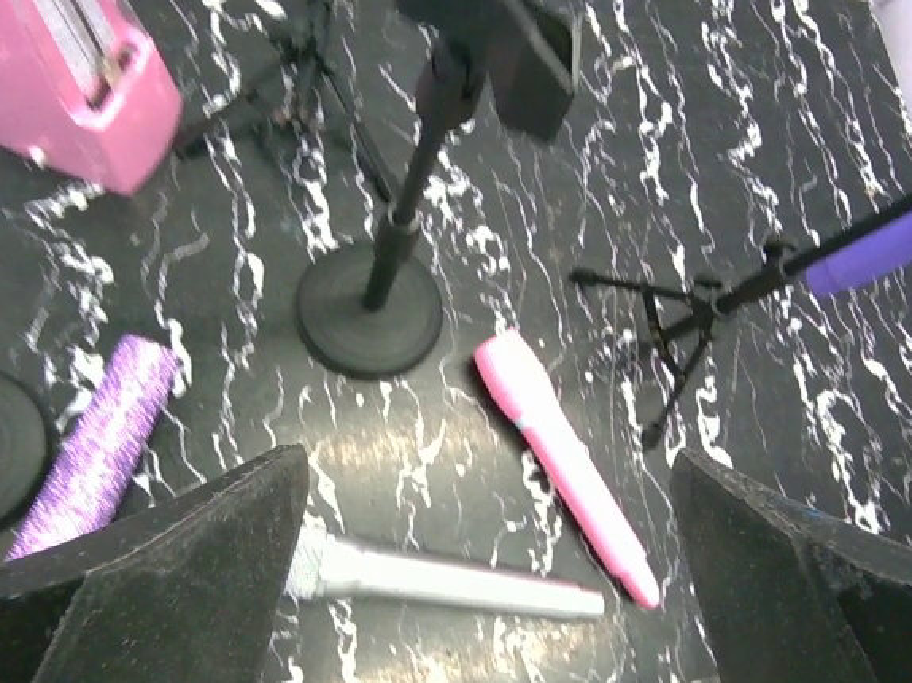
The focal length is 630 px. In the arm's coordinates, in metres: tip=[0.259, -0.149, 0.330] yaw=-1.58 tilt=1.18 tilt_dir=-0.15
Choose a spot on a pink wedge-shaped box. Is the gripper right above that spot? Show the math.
Pink wedge-shaped box: at (80, 88)
Going straight down, the gripper lands at: (346, 530)
Gap right in the image ≈ -0.186 m
Gap up in the image ≈ 0.252 m
Image right, in the arm's axes = (cos(yaw), sin(yaw)) = (cos(-1.58), sin(-1.58)) = (-0.009, -1.000)
Image up, in the arm's axes = (-sin(yaw), cos(yaw)) = (1.000, -0.009)
Move = gap right * image right + gap up * image up = -0.186 * (-0.009, -1.000) + 0.252 * (1.000, -0.009) = (0.254, 0.184) m
New position = tip + move = (0.259, -0.149) + (0.254, 0.184) = (0.513, 0.035) m
Length of the move = sqrt(0.254^2 + 0.184^2) = 0.314 m
Lined up (within 0.02 m)? 0.314 >= 0.02, so no
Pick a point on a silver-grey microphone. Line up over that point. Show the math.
Silver-grey microphone: at (453, 583)
Going straight down, the gripper lands at: (346, 530)
Gap right in the image ≈ 0.068 m
Gap up in the image ≈ -0.034 m
Image right, in the arm's axes = (cos(yaw), sin(yaw)) = (cos(-1.58), sin(-1.58)) = (-0.009, -1.000)
Image up, in the arm's axes = (-sin(yaw), cos(yaw)) = (1.000, -0.009)
Move = gap right * image right + gap up * image up = 0.068 * (-0.009, -1.000) + (-0.034) * (1.000, -0.009) = (-0.035, -0.068) m
New position = tip + move = (0.259, -0.149) + (-0.035, -0.068) = (0.224, -0.217) m
Length of the move = sqrt((-0.035)^2 + (-0.068)^2) = 0.076 m
Lined up already (within 0.02 m)? 0.076 >= 0.02, so no
